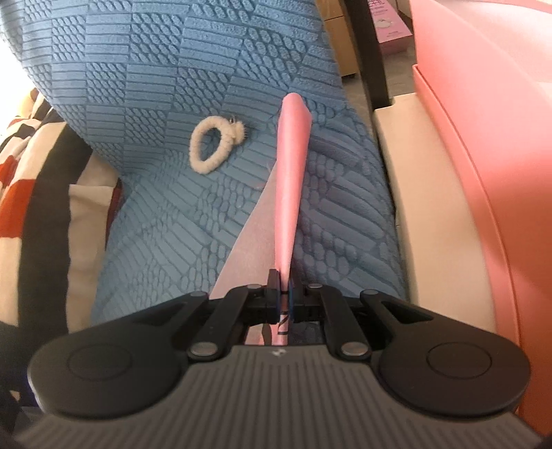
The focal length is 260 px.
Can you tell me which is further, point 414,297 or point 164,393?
point 414,297

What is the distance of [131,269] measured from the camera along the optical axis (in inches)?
10.68

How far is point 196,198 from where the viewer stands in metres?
0.28

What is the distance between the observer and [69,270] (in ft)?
0.85

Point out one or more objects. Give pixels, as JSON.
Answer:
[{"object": "cream fluffy hair tie", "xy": [216, 147]}, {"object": "pink box", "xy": [483, 145]}]

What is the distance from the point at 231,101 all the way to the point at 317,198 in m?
0.14

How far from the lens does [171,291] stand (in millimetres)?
236

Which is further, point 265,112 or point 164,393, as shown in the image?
point 265,112

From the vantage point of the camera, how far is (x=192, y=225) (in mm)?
261

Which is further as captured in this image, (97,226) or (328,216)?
(97,226)

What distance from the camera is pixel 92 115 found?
9.39 inches

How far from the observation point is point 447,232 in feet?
0.57

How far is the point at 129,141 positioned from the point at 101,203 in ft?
0.35

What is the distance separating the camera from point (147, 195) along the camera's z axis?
1.020ft

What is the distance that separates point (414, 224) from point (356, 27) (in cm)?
17.8

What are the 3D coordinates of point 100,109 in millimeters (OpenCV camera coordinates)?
(-217, -128, 233)

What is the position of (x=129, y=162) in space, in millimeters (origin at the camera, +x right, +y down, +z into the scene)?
(-213, -75, 314)
